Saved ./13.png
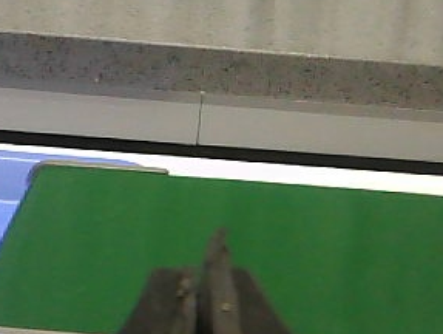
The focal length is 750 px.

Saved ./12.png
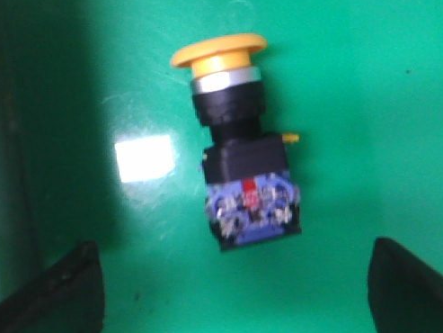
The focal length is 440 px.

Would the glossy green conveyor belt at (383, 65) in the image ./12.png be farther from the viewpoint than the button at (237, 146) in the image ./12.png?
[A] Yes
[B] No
[A] Yes

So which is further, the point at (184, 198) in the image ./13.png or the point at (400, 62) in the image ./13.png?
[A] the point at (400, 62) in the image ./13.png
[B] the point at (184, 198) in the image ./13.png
[A] the point at (400, 62) in the image ./13.png

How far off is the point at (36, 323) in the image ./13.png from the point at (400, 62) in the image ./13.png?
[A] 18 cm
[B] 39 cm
[B] 39 cm

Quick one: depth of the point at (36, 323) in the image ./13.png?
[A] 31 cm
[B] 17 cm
[A] 31 cm

